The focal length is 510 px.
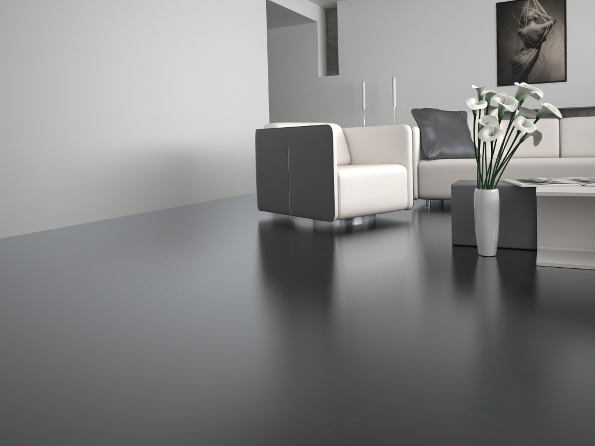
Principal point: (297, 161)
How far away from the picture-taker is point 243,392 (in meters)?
1.13

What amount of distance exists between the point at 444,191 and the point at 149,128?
8.24 feet

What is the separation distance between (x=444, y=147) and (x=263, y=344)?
318 cm

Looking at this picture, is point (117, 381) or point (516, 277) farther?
point (516, 277)

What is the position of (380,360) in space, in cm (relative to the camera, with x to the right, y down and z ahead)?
(21, 50, 128)

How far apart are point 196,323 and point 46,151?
96.1 inches

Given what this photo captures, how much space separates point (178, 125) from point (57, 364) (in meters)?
3.50

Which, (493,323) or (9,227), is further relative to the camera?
(9,227)

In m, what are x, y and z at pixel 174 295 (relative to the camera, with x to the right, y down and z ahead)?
(-0.45, 0.49, 1.88)

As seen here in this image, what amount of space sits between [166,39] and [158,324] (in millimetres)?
3445

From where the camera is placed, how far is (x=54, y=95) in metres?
3.55

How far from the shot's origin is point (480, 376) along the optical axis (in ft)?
3.86

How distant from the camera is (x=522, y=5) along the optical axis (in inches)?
237

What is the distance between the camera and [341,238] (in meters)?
2.89

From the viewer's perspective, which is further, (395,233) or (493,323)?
(395,233)

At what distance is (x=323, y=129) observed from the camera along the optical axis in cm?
321

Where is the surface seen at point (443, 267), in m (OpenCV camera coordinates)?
(0.62, 0.45, 2.19)

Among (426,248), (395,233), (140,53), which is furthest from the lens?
(140,53)

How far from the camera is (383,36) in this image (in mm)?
6829

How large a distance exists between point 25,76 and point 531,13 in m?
5.35

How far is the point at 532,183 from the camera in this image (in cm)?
244

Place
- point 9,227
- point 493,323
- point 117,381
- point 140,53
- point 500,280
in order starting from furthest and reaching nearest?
1. point 140,53
2. point 9,227
3. point 500,280
4. point 493,323
5. point 117,381

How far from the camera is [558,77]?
19.3ft
